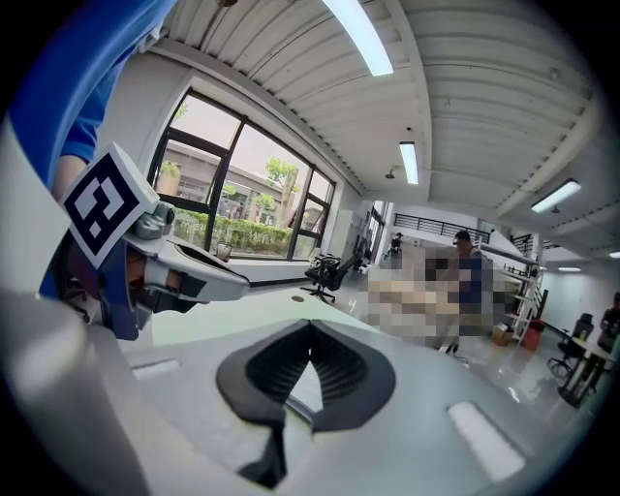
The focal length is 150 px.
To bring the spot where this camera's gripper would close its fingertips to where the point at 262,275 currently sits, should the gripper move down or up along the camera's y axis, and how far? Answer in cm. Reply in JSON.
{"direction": "down", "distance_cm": 43.4}

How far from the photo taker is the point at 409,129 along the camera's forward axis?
1499mm

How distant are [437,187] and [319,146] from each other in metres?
2.81

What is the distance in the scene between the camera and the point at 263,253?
2.82 m

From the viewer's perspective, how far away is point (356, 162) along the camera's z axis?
9.587 ft

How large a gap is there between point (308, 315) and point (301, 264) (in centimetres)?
269.9

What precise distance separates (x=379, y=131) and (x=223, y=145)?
2357 millimetres

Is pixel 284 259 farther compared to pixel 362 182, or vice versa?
pixel 362 182

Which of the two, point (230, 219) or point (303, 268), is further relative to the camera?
point (303, 268)

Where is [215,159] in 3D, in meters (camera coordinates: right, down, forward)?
(-1.372, -1.275, 1.680)

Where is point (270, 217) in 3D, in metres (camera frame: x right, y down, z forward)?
(-0.788, -0.598, 2.741)

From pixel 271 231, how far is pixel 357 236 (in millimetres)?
2280

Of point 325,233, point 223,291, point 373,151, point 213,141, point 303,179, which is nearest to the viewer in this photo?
point 223,291

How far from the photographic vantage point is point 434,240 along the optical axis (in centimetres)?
391.3

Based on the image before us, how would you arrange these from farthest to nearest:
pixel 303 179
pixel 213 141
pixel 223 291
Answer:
pixel 303 179, pixel 213 141, pixel 223 291

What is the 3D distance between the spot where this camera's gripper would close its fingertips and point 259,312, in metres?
0.41

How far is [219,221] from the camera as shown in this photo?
79.78 inches

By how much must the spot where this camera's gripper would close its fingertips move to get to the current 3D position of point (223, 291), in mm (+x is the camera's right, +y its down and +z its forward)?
(-85, -8, 29)

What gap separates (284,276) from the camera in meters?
2.91

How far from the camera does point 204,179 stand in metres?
1.68

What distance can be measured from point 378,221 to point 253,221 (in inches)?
170.98

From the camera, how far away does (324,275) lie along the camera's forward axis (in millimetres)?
2242

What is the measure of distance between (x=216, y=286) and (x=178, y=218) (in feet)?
7.43

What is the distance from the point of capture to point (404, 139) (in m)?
1.75

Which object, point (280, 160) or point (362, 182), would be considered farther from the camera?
point (362, 182)

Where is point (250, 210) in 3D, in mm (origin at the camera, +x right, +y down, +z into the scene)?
(-1062, -656, 2394)

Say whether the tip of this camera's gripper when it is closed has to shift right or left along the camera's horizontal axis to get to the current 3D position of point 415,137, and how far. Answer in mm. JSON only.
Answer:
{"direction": "right", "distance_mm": 1559}
